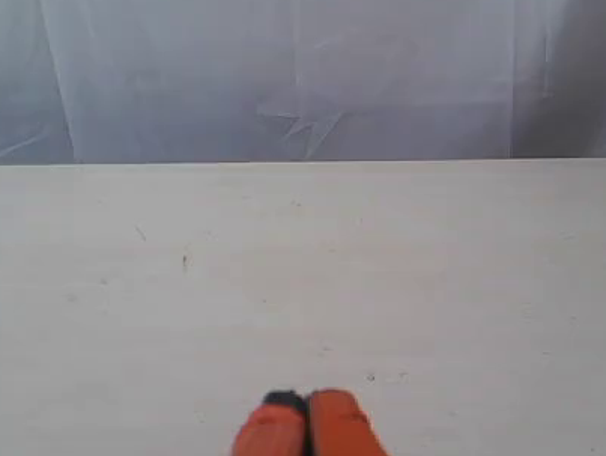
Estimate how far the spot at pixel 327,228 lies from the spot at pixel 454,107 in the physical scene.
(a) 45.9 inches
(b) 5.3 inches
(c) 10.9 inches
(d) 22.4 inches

(c) 10.9 inches

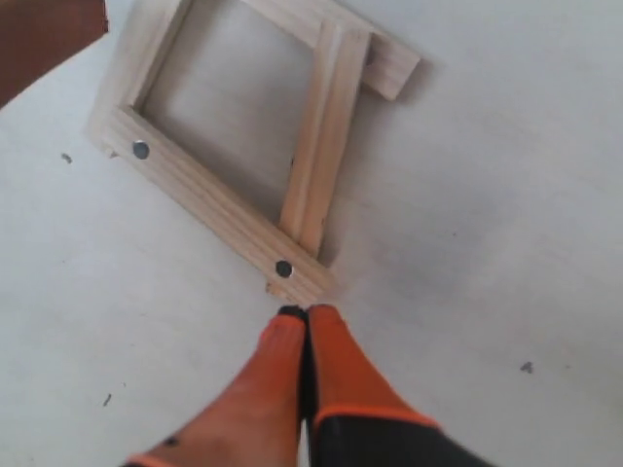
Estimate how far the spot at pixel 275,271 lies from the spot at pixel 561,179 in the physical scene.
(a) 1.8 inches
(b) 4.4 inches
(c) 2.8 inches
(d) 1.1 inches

(b) 4.4 inches

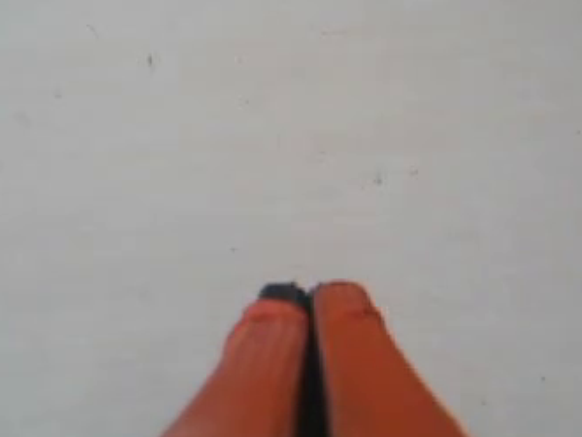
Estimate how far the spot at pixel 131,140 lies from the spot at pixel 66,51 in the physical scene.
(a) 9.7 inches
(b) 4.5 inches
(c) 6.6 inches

(b) 4.5 inches

